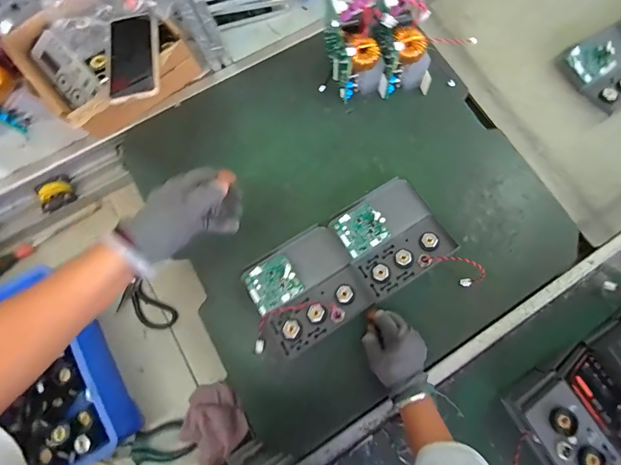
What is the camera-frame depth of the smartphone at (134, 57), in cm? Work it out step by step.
Opposite edges: (135, 14), (134, 97)
True size across the line of sight ≈ 12.9 cm
Size in the image = √((135 − 134)² + (97 − 14)²) = 83 px
Focal length ≈ 370 px
Depth = focal length × true size ÷ size in the image = 370 × 12.9 ÷ 83 = 57.5 cm
